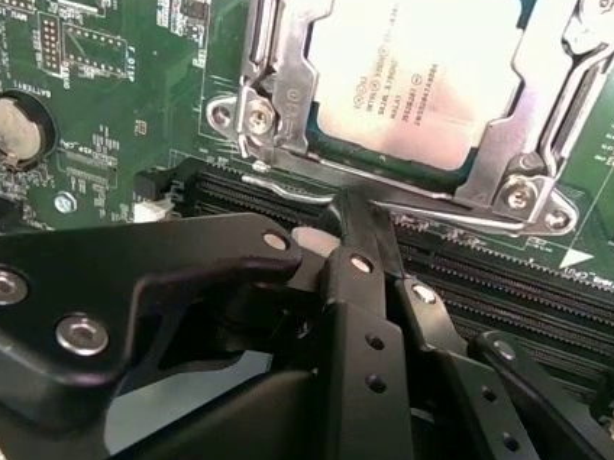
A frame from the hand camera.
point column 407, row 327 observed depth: 11.1cm
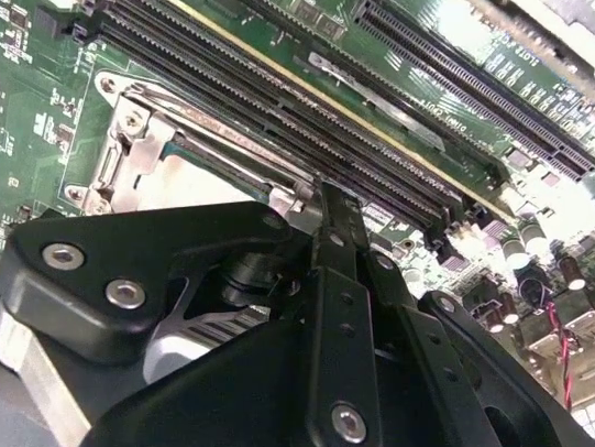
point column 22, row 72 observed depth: 15.5cm
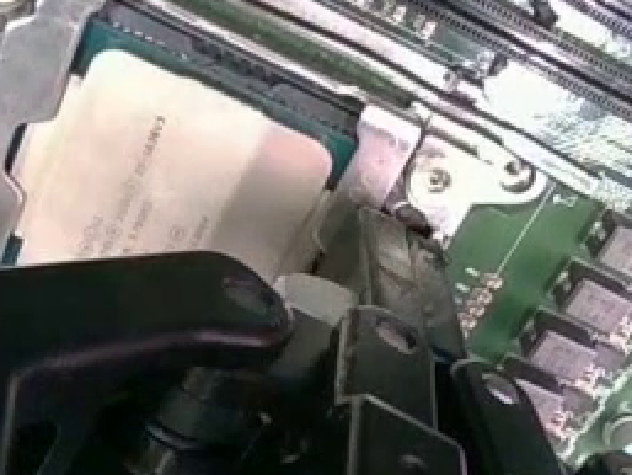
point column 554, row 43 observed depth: 14.7cm
